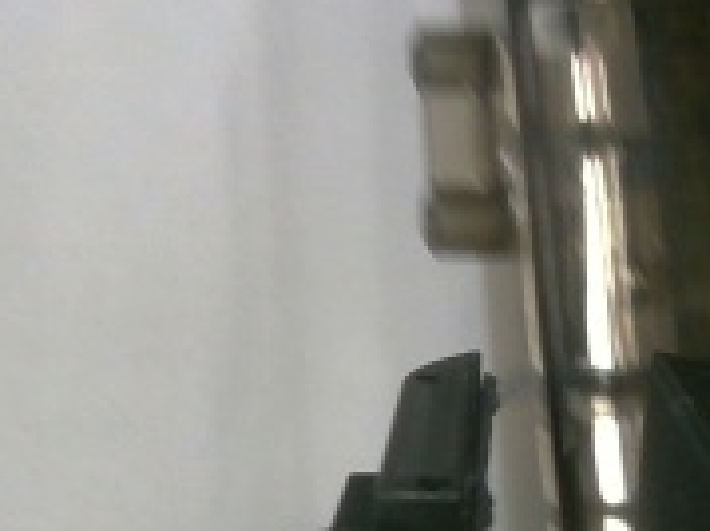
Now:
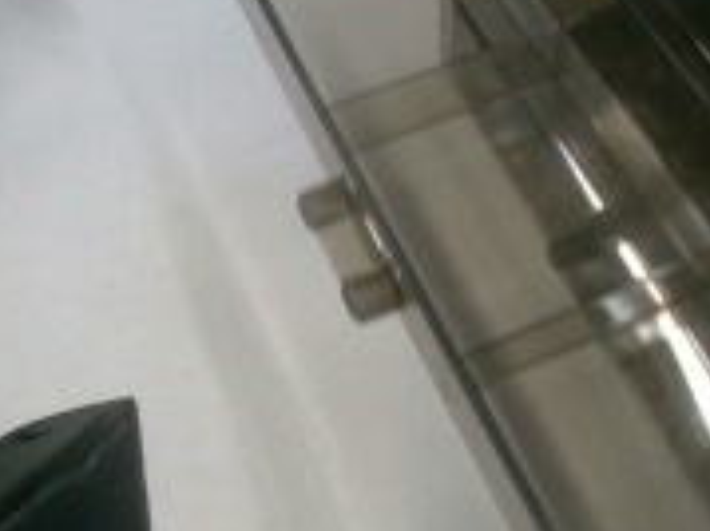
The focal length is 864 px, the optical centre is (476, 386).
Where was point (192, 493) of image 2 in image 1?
out of view
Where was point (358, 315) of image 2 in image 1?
moved
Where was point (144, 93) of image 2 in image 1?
out of view
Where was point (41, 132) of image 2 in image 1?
out of view
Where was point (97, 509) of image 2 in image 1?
on the gripper
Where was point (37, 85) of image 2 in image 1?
out of view
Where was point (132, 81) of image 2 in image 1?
out of view
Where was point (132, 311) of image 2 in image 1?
out of view
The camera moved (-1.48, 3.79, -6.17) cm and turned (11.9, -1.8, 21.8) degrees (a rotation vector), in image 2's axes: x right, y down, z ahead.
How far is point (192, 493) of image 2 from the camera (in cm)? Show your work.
Same point in image 1: out of view, so can't triangulate
Depth by eye ≈ 24.2 cm
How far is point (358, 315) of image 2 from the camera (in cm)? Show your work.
Same point in image 1: it moved, so can't triangulate
Depth by eye ≈ 17.6 cm
